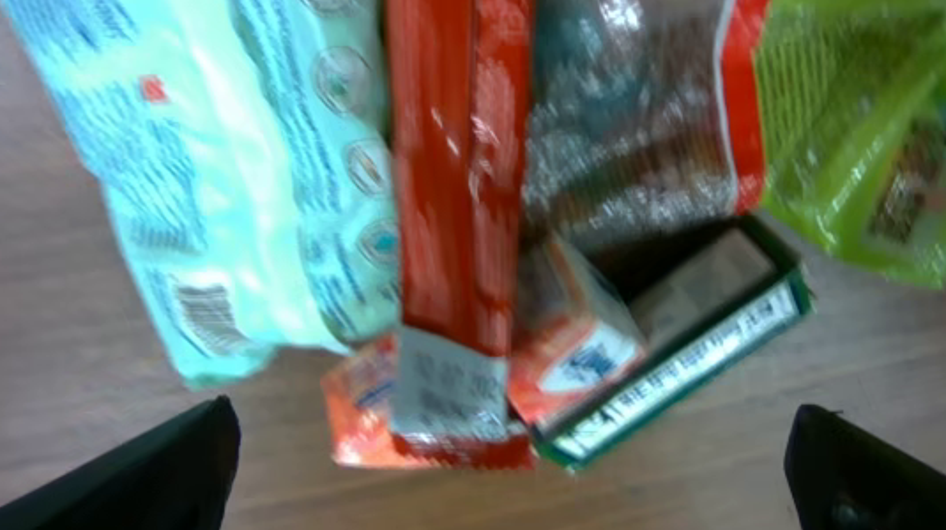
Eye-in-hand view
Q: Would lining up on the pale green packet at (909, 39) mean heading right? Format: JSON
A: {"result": true}
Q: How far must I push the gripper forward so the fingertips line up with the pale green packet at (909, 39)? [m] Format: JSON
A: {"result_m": 0.066}
